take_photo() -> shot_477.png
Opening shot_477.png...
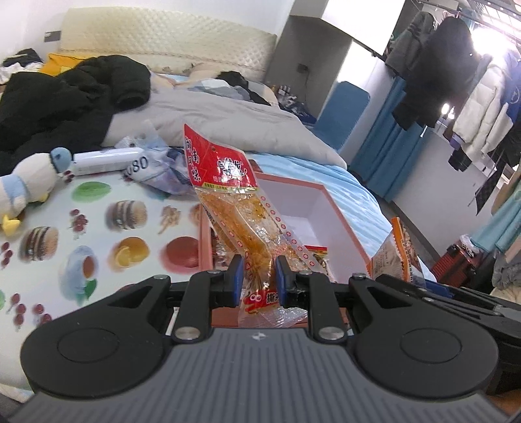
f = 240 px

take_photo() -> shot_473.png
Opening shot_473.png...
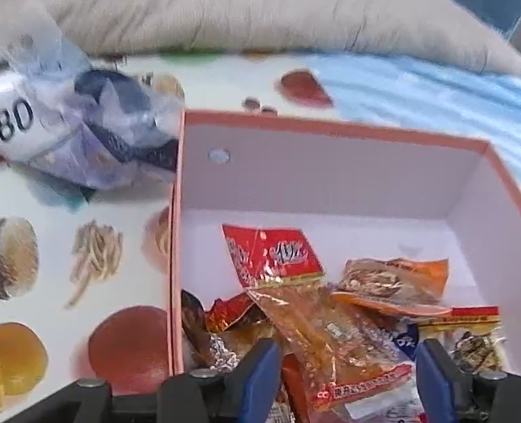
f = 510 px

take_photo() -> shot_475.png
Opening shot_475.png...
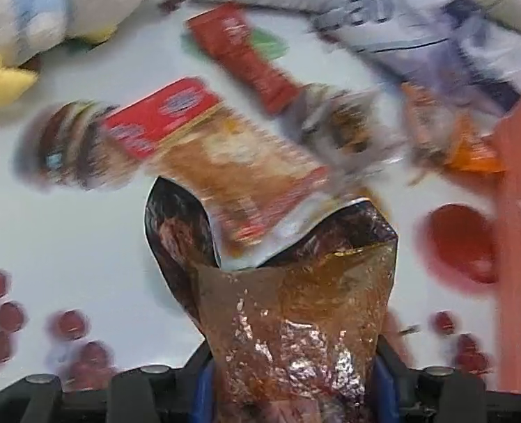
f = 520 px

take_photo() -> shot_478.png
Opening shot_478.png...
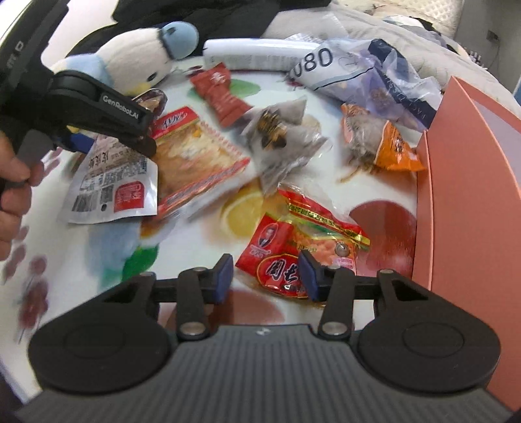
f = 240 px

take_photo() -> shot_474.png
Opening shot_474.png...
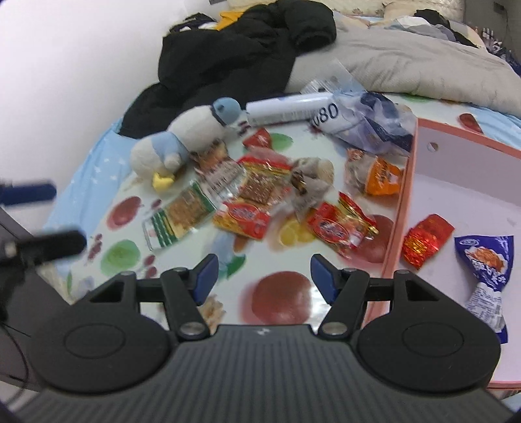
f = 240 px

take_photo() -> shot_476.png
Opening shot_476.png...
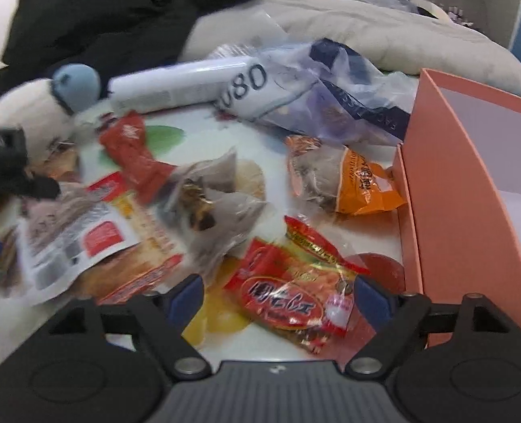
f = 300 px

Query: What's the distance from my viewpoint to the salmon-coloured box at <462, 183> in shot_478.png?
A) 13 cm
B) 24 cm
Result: A) 13 cm
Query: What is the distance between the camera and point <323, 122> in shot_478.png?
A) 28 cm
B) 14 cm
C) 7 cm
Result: A) 28 cm
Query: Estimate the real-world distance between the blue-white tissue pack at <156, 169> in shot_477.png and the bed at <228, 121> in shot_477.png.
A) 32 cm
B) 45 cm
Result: B) 45 cm
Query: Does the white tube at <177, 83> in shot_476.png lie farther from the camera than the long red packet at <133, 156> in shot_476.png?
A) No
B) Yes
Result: B) Yes
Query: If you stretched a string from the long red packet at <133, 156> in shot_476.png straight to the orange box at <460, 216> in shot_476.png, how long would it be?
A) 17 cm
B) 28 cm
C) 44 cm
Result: B) 28 cm
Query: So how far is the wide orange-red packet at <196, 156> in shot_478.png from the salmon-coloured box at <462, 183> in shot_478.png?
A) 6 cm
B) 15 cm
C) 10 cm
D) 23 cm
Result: D) 23 cm
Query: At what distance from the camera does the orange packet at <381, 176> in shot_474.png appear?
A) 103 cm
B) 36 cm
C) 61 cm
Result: B) 36 cm
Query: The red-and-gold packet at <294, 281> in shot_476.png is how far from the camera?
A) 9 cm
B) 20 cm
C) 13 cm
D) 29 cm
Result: B) 20 cm
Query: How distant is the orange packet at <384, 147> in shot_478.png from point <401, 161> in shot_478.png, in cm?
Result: 2 cm
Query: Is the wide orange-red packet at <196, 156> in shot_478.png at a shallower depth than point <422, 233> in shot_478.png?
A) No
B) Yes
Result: A) No
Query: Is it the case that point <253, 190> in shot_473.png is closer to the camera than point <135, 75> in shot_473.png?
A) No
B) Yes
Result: B) Yes
